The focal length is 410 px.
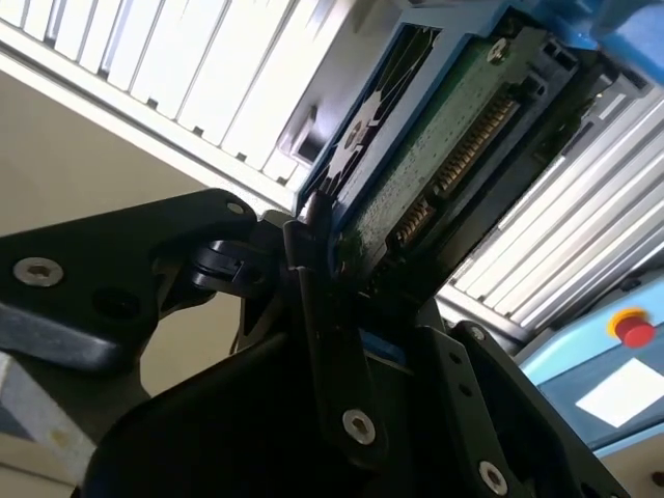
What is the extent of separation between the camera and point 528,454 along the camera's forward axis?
0.09 m

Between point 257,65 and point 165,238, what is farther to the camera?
point 257,65

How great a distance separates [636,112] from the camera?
0.32m

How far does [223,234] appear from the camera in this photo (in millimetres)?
105

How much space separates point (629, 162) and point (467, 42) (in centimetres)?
32.2

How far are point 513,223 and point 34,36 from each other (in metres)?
0.42

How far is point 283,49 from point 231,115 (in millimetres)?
67

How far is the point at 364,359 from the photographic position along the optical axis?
3.27 inches

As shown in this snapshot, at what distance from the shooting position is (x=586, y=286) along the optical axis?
0.41 metres

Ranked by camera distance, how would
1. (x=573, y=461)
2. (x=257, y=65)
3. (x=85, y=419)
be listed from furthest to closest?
1. (x=257, y=65)
2. (x=573, y=461)
3. (x=85, y=419)

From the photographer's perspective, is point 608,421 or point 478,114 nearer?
point 478,114

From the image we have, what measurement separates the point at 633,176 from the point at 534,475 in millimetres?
359

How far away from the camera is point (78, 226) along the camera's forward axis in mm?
80

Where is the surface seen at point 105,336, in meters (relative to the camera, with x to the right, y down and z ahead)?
(-0.035, 0.014, 0.064)

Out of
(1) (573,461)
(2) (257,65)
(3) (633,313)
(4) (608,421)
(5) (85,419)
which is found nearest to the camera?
(5) (85,419)

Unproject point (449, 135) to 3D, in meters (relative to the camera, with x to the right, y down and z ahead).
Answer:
(0.029, -0.027, 0.099)

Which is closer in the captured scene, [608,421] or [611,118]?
[611,118]

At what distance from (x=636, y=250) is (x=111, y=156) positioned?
49.1 centimetres

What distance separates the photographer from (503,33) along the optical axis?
9.5 cm

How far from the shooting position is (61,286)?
0.07m

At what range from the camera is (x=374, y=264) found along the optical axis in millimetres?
108

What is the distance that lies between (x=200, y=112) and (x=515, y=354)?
0.41 metres

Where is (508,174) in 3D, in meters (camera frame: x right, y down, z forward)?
(0.041, -0.017, 0.094)
